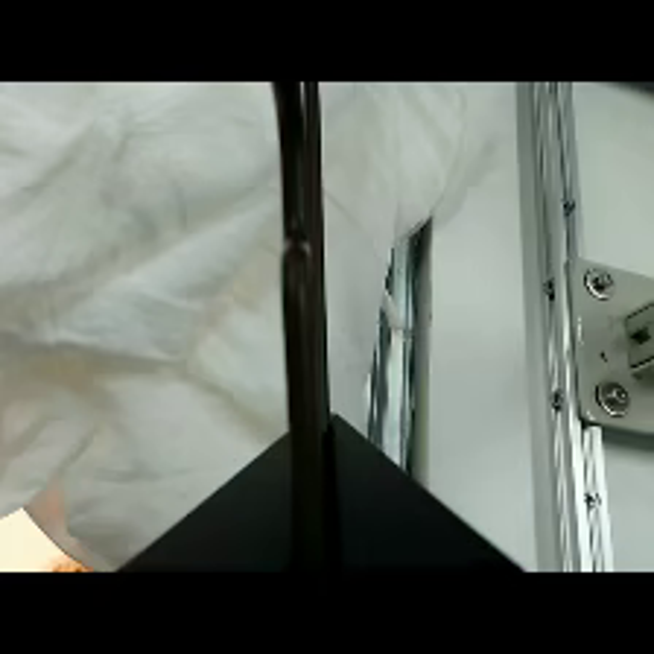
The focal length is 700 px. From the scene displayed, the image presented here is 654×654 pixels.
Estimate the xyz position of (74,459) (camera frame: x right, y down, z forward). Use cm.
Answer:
(-9.0, 4.8, 27.5)

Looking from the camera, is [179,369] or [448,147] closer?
[179,369]

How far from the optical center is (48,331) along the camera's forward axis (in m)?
0.27

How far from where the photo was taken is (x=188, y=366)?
0.943 ft

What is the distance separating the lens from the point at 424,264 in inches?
15.27

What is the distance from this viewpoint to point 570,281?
1.307 feet

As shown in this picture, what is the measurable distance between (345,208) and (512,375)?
0.423ft

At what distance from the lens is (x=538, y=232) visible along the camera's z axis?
0.42 metres

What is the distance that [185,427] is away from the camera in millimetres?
282

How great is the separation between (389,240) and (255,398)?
11.7 cm

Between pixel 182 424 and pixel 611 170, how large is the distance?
341 millimetres

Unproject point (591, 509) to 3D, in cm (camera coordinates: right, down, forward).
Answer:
(14.5, 8.7, 35.5)

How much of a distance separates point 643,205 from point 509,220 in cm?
10.8

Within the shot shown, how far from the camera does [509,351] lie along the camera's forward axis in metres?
0.38

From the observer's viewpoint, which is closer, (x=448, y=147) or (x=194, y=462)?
(x=194, y=462)

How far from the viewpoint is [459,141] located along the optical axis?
16.26 inches

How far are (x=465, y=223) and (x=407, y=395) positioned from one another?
4.62 inches

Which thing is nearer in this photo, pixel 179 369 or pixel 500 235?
pixel 179 369

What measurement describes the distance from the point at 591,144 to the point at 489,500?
0.854 ft

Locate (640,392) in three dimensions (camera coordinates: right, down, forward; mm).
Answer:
(182, 29, 379)

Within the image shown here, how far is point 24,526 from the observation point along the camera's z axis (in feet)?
0.89
